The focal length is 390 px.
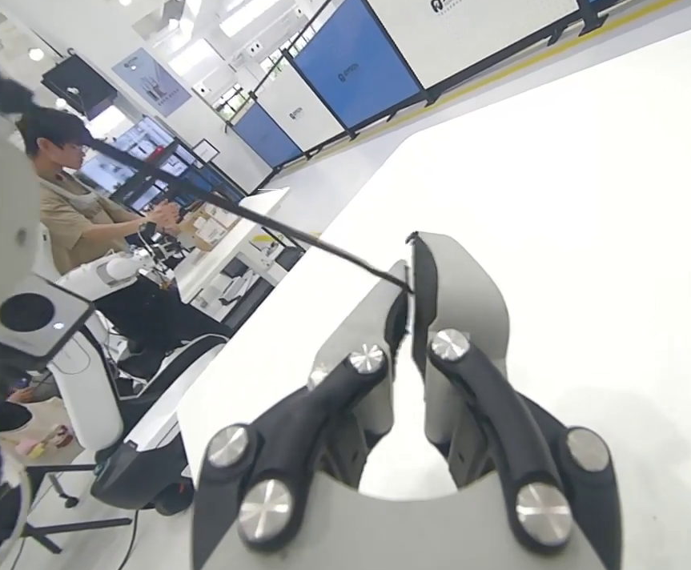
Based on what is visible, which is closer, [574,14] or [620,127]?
[620,127]

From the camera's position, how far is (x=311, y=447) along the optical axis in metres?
0.074

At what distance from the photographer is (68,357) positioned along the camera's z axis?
150.1 centimetres

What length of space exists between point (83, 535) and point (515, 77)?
11.678 ft

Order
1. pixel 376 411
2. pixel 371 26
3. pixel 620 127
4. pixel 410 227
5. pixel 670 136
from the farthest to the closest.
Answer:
1. pixel 371 26
2. pixel 410 227
3. pixel 620 127
4. pixel 670 136
5. pixel 376 411

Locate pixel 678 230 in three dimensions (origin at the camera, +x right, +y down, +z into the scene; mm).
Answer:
(193, -31, 174)

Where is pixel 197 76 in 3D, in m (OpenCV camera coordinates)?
(-1.891, -2.813, 5.166)

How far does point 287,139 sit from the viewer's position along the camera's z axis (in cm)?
423.1

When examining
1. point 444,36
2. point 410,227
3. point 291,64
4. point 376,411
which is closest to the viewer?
point 376,411

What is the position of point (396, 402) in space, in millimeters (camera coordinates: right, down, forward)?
(41, 82, 257)

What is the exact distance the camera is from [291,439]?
0.074 m

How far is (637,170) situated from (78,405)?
183.9cm

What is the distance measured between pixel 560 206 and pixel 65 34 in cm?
457.7

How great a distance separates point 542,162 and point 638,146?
83 mm

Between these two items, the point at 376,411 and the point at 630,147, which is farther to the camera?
the point at 630,147

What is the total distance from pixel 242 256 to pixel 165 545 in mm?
1238

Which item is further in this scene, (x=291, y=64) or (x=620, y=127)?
(x=291, y=64)

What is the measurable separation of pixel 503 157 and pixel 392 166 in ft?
0.827

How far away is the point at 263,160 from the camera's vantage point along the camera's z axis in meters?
4.655

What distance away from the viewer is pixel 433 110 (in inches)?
101.30

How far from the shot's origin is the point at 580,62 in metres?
1.533

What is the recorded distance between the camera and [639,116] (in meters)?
0.249

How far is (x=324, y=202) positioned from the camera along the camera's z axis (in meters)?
3.076
